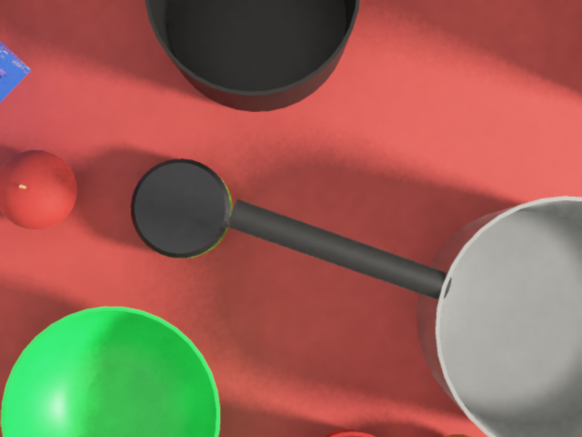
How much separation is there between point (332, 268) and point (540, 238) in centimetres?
18.6

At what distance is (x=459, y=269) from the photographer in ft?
2.447

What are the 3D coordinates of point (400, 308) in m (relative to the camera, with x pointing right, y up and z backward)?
(0.097, -0.079, -0.748)

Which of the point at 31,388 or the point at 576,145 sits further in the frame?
the point at 576,145

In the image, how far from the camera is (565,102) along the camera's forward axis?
2.479ft

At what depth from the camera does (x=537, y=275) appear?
746 millimetres

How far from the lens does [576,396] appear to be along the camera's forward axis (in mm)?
742

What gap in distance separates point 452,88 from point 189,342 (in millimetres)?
321

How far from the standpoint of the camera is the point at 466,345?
2.439 feet

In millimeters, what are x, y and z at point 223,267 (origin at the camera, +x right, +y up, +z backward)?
(-60, -43, -749)

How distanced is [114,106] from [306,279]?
229 mm

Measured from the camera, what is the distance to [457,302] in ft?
2.443

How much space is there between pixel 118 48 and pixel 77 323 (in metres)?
0.246

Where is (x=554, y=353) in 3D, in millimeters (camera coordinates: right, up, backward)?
(231, -119, -743)

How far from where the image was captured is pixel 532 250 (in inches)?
29.40

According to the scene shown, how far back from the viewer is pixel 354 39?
75.7 centimetres

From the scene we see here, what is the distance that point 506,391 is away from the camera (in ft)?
2.434

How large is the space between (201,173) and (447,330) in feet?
0.838

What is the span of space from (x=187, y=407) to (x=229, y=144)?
23.3 cm
